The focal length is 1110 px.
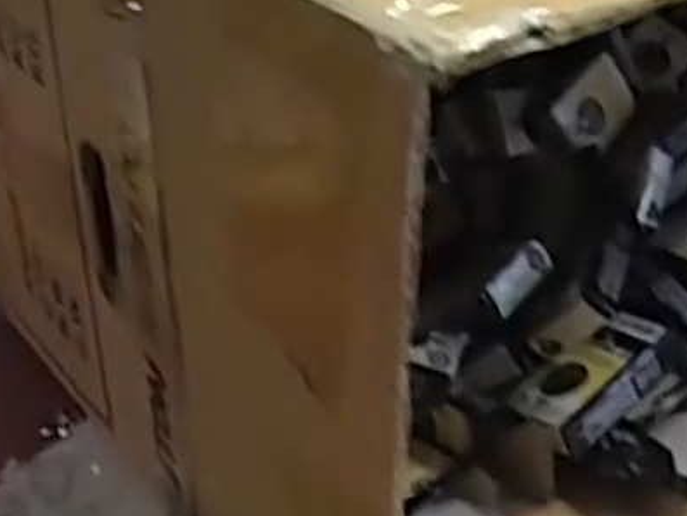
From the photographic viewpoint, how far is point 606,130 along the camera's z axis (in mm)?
666

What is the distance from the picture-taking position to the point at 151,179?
45.9 cm

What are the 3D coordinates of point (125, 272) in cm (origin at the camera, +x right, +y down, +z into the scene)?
(-9.6, 0.7, 51.8)

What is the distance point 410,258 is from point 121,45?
0.175 metres

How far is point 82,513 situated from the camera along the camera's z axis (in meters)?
0.581

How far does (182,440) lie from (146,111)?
0.164 meters

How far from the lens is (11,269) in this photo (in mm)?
682

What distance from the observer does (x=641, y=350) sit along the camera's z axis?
55.7 cm

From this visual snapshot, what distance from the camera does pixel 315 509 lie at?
425 millimetres

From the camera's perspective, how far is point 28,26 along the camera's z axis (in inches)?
20.35

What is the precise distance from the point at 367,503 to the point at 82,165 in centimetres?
22.2

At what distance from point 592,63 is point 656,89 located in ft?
0.270

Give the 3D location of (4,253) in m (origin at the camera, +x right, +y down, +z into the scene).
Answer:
(-0.194, -0.002, 0.679)

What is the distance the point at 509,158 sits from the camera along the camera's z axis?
2.143 feet

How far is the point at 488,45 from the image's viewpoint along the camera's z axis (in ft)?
1.024

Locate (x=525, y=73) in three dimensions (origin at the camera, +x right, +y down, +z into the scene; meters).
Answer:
(0.111, -0.111, 0.660)

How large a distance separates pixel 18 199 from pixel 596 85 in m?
0.337
